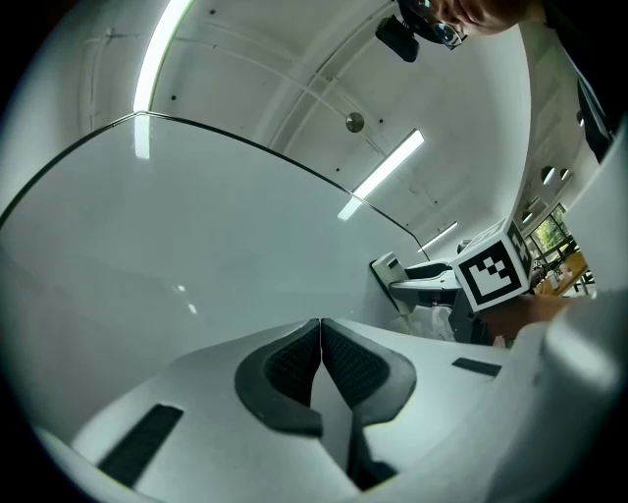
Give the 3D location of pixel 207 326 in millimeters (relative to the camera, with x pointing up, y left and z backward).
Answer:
(-60, 84, -92)

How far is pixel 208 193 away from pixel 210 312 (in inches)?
5.77

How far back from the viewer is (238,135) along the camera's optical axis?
1.444 m

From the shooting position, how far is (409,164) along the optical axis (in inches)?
95.29

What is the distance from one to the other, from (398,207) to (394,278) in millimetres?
3853

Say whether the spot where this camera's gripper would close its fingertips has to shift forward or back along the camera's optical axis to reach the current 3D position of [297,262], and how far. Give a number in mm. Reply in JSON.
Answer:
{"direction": "forward", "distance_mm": 71}

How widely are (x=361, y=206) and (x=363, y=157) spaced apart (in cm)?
232.9

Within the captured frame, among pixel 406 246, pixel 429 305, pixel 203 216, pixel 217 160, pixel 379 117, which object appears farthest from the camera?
pixel 379 117

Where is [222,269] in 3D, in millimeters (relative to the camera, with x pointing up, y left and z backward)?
(-19, 88, -124)

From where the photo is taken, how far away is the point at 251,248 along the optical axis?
0.155 metres

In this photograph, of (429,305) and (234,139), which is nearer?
(429,305)

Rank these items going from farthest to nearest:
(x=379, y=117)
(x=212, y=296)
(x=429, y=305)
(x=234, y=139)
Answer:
(x=379, y=117) > (x=234, y=139) > (x=429, y=305) > (x=212, y=296)

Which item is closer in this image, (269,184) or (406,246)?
(269,184)

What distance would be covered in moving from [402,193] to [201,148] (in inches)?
147.31

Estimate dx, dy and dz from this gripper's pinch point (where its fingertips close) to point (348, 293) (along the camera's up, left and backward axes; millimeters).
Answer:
(-9, -38, -91)

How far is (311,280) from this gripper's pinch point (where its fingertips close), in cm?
7.1

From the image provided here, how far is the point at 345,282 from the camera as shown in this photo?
0.211 metres

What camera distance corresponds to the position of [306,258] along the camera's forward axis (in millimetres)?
194

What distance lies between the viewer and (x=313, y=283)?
17.7cm

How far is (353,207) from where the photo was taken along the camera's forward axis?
40.5cm

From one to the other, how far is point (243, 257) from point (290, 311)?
0.073 m

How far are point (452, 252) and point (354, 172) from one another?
13.438ft

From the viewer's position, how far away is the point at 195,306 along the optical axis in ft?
0.310

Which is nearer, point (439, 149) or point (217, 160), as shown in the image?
point (217, 160)

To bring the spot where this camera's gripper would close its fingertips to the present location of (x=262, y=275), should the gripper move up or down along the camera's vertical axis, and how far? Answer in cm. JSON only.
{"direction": "up", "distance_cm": 2.6}

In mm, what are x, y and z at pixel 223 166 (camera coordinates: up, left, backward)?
(134, 151, -199)

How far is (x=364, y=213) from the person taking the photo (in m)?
0.433
